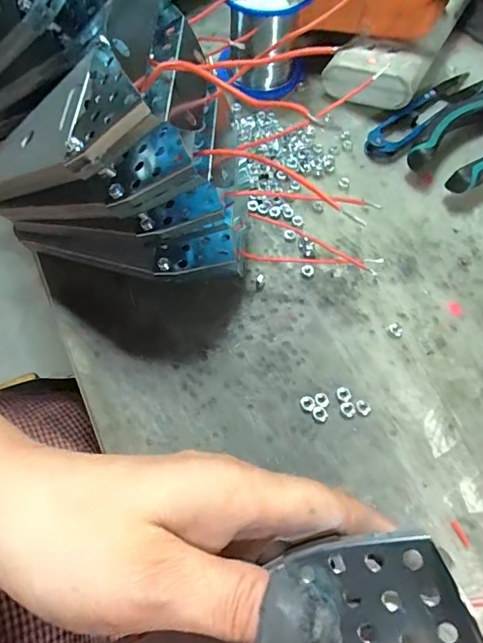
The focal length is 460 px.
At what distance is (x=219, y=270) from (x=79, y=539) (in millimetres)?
145

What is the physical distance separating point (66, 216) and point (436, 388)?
8.02 inches

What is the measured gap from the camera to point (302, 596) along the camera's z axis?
0.136 meters

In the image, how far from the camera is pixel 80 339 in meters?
0.240

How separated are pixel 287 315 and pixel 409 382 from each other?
0.071m

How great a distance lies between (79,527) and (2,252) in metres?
1.083

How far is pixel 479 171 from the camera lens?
277mm

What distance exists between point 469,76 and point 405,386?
0.841 feet

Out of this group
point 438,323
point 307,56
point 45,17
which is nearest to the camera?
point 45,17

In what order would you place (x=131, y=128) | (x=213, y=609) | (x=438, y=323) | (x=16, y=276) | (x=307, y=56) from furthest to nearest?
1. (x=16, y=276)
2. (x=307, y=56)
3. (x=438, y=323)
4. (x=131, y=128)
5. (x=213, y=609)

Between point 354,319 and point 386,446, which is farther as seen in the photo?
point 354,319

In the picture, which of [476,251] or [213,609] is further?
[476,251]

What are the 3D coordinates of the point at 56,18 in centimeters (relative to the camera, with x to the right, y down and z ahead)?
(-9.3, -15.3, 21.7)

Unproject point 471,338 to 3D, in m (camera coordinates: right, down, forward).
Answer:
(0.123, 0.009, 0.252)

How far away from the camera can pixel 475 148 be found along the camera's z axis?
0.311 m

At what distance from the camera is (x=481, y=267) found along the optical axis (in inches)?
10.63

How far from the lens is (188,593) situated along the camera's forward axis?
128mm

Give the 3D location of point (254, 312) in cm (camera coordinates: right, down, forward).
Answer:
(0.7, -0.6, 25.4)

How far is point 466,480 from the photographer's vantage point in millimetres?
222

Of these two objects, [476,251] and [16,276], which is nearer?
[476,251]

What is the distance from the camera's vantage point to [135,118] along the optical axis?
154 millimetres

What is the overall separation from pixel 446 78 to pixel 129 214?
28.2 cm

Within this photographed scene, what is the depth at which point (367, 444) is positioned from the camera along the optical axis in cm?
22.7
